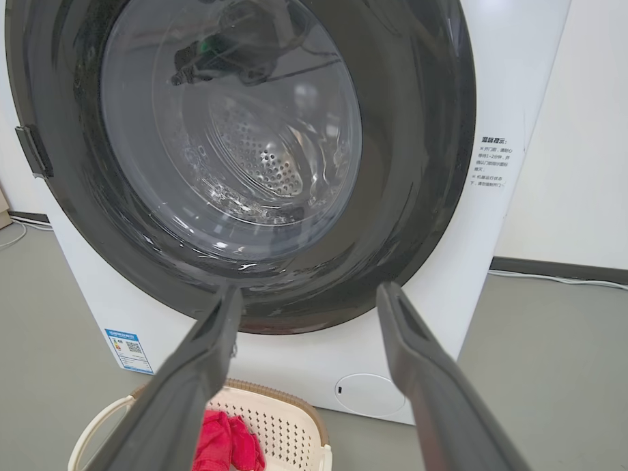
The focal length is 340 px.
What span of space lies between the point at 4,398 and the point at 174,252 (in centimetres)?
56.0

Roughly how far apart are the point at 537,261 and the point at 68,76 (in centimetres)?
104.4

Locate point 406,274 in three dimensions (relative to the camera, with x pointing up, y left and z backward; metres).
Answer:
(-0.042, -0.098, -0.360)

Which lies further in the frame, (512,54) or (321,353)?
(321,353)

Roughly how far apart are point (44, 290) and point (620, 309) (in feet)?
4.875

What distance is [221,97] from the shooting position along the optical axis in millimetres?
381

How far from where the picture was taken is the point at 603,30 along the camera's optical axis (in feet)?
1.988

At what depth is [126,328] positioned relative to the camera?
584 millimetres

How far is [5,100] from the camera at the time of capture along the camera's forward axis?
0.372 meters

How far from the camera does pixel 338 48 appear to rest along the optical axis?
29.1cm

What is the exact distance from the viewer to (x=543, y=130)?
0.723 metres

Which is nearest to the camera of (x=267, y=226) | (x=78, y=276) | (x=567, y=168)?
(x=267, y=226)

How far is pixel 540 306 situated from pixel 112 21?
962 mm

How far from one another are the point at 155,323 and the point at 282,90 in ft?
1.410

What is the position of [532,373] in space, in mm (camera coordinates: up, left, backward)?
(-269, -427, -661)

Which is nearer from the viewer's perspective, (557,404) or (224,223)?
(224,223)

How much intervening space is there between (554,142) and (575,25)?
225 mm

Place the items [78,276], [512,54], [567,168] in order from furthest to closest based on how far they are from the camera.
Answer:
[567,168] > [78,276] > [512,54]

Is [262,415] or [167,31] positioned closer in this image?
[167,31]

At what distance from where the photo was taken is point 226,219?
0.451 metres

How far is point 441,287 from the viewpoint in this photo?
15.79 inches

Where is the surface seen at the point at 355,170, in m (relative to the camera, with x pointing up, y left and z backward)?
(0.068, -0.043, -0.352)

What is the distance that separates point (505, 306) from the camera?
813 millimetres
